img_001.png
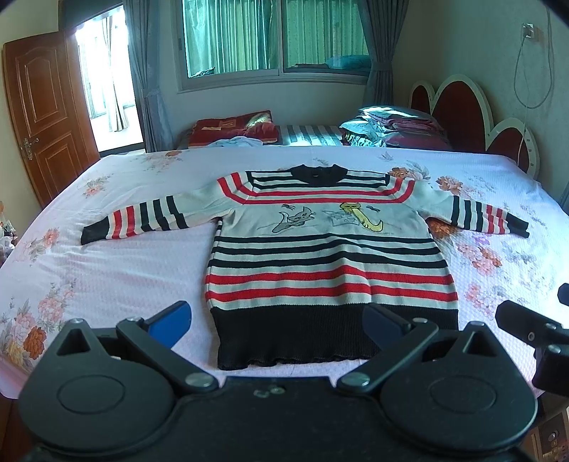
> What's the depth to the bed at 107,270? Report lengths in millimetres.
435
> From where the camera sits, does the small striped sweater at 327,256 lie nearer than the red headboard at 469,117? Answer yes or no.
Yes
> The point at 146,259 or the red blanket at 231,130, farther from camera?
red blanket at 231,130
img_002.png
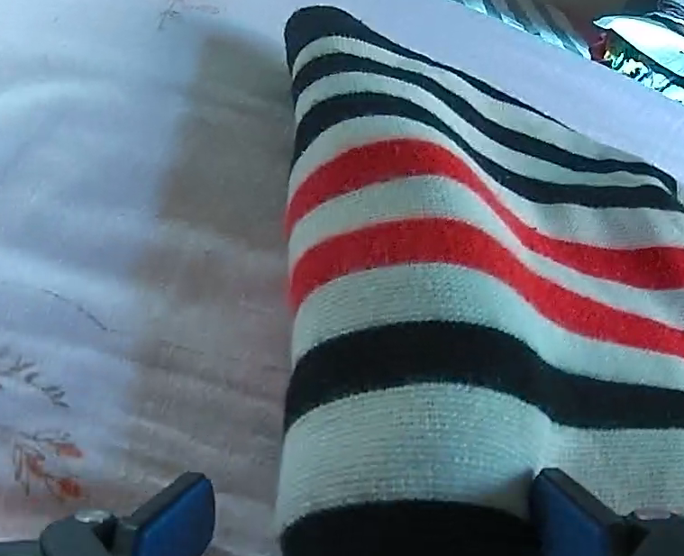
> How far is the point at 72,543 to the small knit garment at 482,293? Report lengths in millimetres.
111
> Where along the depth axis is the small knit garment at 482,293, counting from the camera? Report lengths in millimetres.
161
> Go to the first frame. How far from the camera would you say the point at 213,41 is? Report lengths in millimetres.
1783
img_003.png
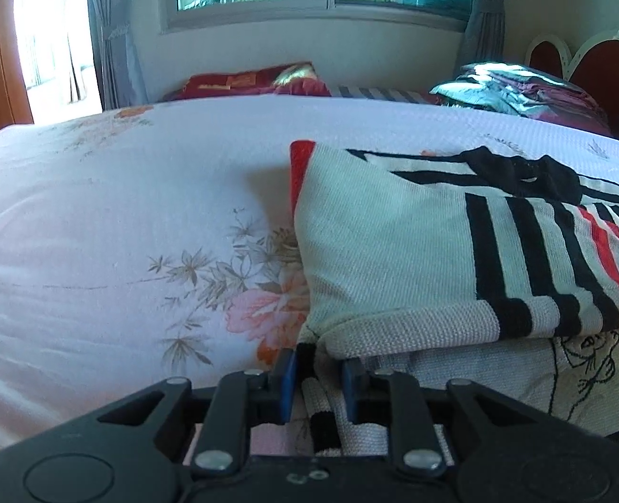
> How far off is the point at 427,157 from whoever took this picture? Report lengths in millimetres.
324
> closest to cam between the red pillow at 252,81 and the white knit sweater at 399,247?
white knit sweater
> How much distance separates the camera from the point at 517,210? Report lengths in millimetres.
235
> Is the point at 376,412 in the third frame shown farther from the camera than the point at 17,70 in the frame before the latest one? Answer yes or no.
No
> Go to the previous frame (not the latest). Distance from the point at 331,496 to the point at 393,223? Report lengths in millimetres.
75
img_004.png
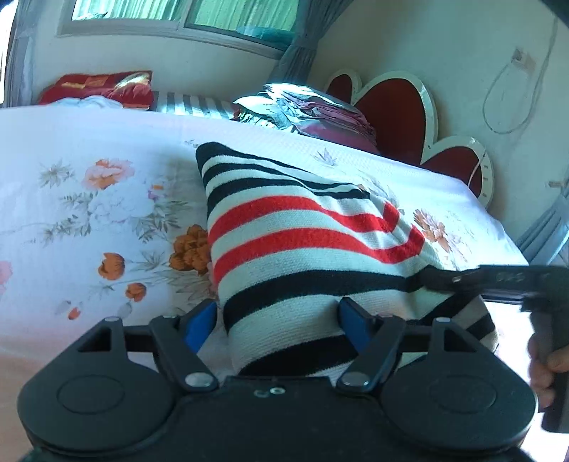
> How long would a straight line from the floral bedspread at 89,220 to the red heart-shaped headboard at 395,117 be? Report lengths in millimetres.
1479
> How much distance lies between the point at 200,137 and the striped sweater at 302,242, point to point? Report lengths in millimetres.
284
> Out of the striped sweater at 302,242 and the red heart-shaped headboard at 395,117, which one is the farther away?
red heart-shaped headboard
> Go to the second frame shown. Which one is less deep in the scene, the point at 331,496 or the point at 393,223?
point at 331,496
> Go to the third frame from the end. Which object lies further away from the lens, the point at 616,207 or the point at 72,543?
point at 616,207
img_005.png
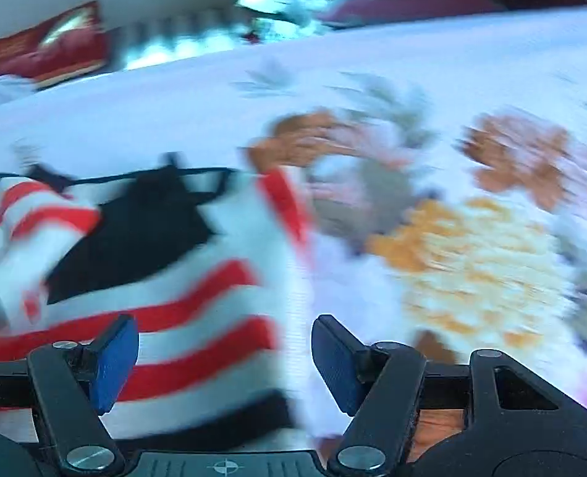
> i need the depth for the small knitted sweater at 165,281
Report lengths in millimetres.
224
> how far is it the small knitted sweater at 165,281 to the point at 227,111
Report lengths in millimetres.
201
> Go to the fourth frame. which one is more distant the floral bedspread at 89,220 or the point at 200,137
point at 200,137
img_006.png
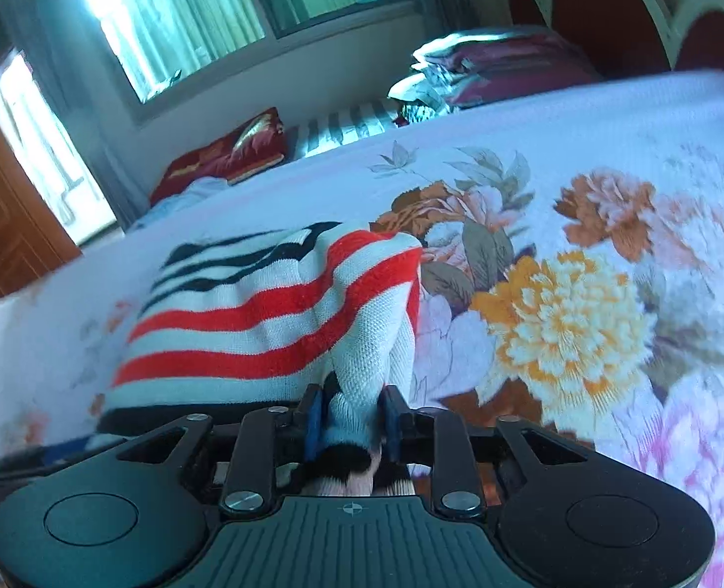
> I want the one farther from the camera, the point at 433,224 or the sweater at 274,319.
point at 433,224
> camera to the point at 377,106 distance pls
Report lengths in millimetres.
1500
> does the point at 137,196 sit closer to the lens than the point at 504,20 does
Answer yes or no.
No
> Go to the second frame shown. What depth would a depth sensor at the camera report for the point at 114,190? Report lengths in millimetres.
219
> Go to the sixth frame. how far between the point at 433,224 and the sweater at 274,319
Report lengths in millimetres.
171
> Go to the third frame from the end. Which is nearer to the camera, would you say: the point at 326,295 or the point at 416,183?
point at 326,295
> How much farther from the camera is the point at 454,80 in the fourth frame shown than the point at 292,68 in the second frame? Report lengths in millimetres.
665
